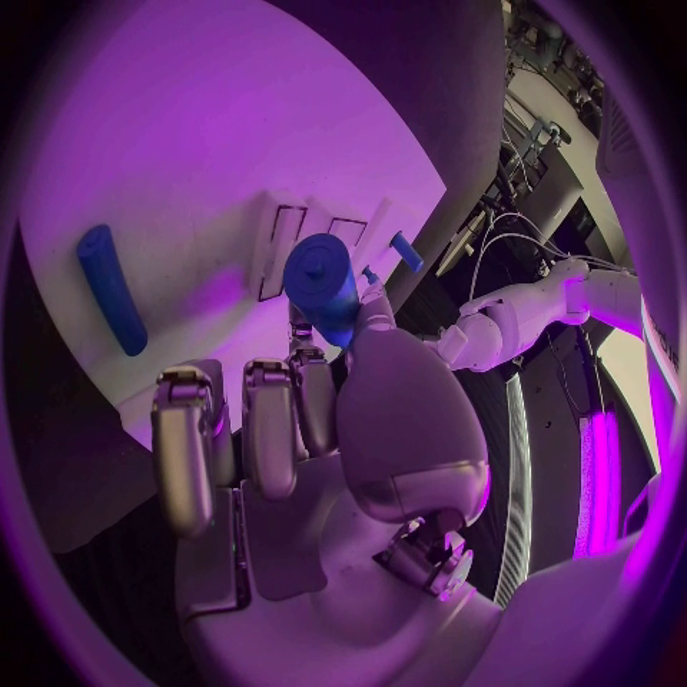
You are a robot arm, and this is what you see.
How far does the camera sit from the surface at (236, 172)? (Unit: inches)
About 2.5 inches

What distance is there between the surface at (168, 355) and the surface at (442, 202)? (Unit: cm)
About 38.8 centimetres

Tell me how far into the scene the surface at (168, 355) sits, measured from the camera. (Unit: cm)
About 9.3 centimetres

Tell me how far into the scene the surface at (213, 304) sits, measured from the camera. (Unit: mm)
About 101 millimetres

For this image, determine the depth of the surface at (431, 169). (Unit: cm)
About 16.8 centimetres

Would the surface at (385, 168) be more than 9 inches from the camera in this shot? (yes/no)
No

